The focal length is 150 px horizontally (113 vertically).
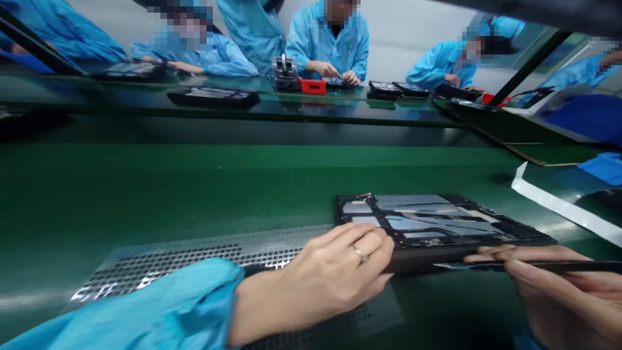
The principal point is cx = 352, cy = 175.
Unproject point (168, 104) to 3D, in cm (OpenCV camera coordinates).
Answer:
(-65.9, -33.5, 55.2)

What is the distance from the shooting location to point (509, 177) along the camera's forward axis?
42.7cm

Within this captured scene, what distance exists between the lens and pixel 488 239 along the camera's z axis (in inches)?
6.63

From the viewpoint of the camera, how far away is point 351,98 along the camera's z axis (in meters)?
0.87

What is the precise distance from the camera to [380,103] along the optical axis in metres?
0.89

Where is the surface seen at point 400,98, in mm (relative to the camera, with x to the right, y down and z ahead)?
(292, -597, 911)

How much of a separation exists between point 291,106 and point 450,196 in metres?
0.95

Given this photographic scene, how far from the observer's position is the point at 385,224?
0.611 feet

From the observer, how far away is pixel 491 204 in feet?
1.14

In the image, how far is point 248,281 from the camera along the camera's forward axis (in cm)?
12.3

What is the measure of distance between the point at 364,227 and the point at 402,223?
0.216ft

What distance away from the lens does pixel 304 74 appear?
3.091ft

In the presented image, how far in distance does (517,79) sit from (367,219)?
4.198 feet

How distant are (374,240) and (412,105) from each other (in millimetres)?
1046

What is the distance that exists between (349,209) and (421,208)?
114 millimetres

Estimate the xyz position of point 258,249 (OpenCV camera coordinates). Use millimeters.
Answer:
(-129, 136, 213)

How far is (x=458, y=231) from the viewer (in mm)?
182
